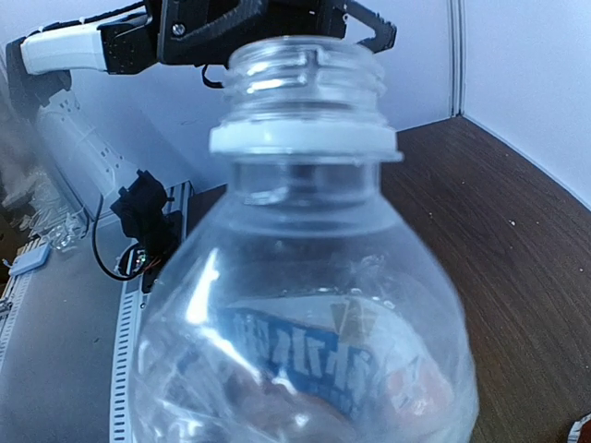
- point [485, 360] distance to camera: 29.0 cm
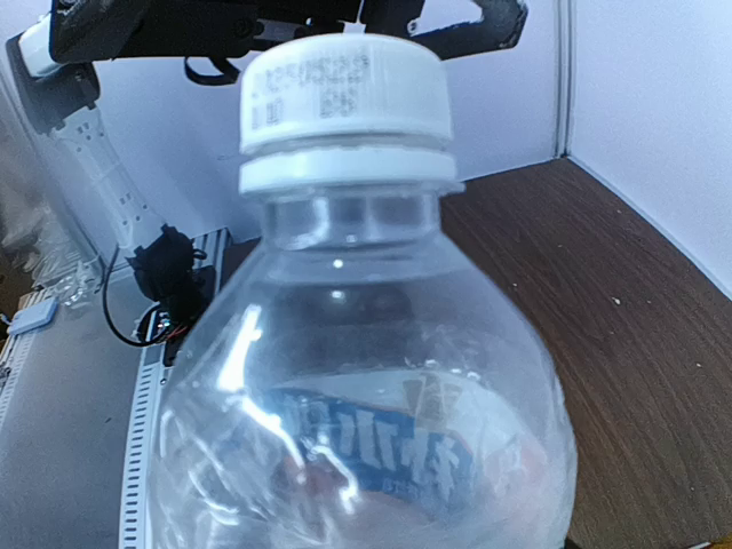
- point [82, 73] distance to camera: 32.3 cm
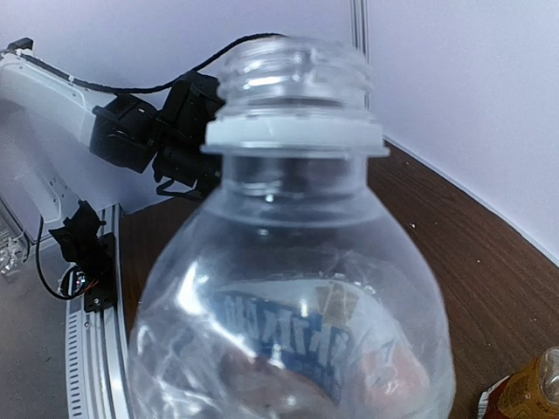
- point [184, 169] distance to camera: 31.5 cm
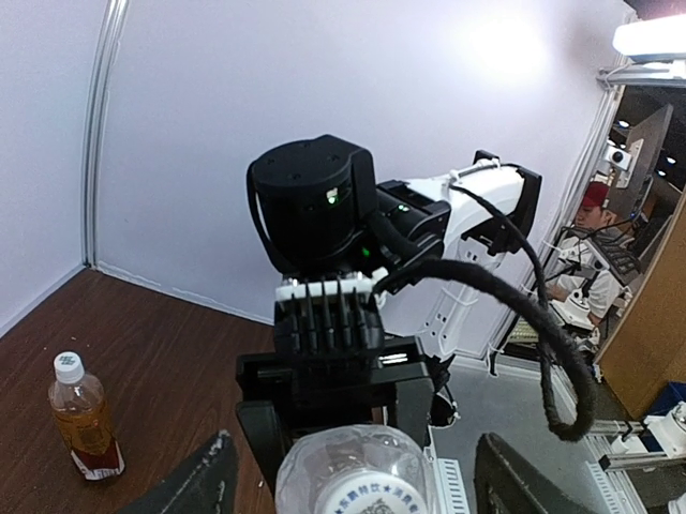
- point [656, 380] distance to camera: 185.4 cm
